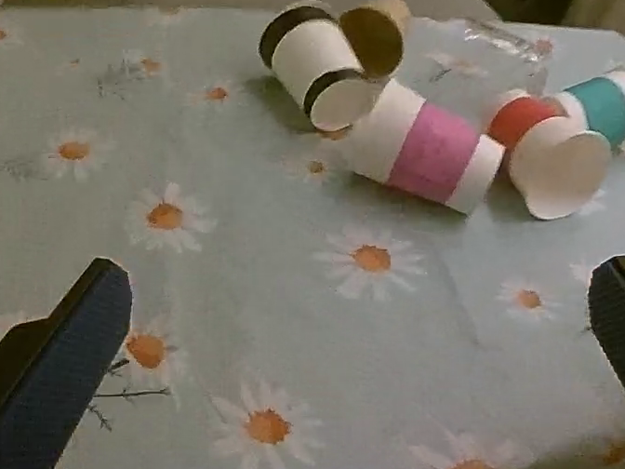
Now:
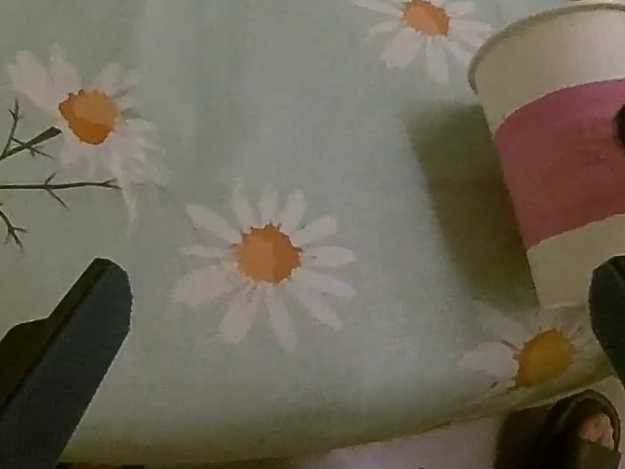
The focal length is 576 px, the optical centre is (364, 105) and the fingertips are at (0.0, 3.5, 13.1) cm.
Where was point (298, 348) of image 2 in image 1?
out of view
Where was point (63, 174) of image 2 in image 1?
[133, 387]
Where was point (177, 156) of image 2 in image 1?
[204, 370]
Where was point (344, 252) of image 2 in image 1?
[317, 421]
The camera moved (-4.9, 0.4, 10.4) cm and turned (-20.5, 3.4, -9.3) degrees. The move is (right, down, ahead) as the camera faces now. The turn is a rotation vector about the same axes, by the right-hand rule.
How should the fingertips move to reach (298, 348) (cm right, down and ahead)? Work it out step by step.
Same point in image 1: out of view, so can't triangulate
Depth ≈ 15.7 cm
Right of the camera ≈ -1.9 cm
Down from the camera ≈ 7.1 cm
Offset = (right, down, depth) - fingertips = (-1.9, 7.1, 15.7) - (0.0, 3.5, 13.1) = (-1.9, 3.6, 2.6) cm
Between the fingers? no
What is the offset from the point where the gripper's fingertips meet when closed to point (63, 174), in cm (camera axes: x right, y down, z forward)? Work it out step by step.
Same point in image 1: (133, 387)
Lens distortion: too large to triangulate
Depth ≈ 16.2 cm
Right of the camera ≈ -9.4 cm
Down from the camera ≈ 2.2 cm
Offset = (right, down, depth) - fingertips = (-9.4, 2.2, 16.2) - (0.0, 3.5, 13.1) = (-9.4, -1.3, 3.1) cm
Between the fingers? no
